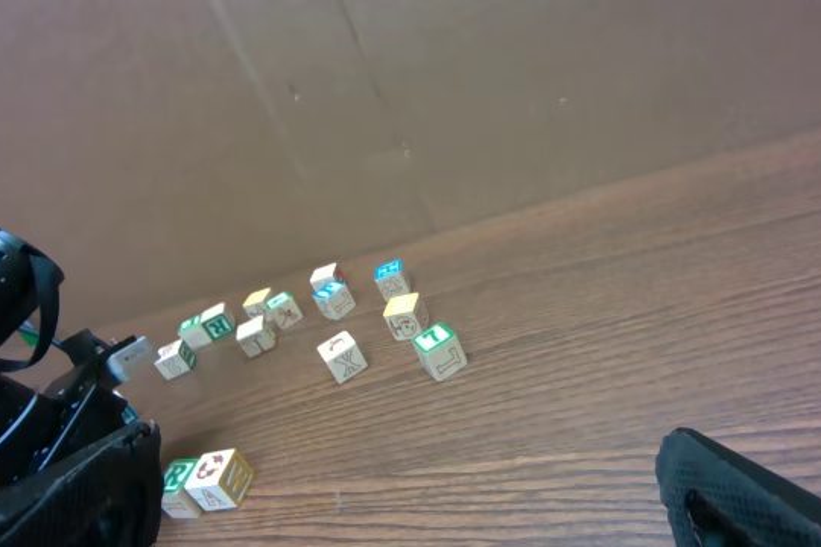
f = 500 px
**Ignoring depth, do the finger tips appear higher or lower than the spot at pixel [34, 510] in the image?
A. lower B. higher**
B

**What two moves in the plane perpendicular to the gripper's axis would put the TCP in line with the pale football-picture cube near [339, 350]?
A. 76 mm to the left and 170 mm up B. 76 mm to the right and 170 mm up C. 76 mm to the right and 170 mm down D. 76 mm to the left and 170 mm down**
D

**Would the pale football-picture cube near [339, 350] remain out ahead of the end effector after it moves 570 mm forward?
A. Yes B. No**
B

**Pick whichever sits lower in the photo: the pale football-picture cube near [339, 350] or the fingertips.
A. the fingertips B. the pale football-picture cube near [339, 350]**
A

